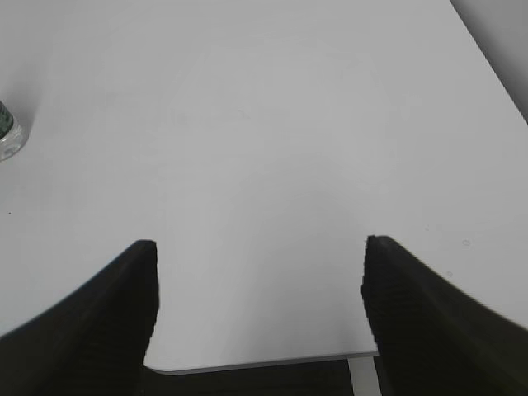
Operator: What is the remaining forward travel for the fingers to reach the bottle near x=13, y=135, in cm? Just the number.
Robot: 32.4
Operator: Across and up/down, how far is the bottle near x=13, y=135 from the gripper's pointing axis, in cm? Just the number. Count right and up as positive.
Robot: (-25.8, -6.1)
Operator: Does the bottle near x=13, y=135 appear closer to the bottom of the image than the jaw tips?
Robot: no
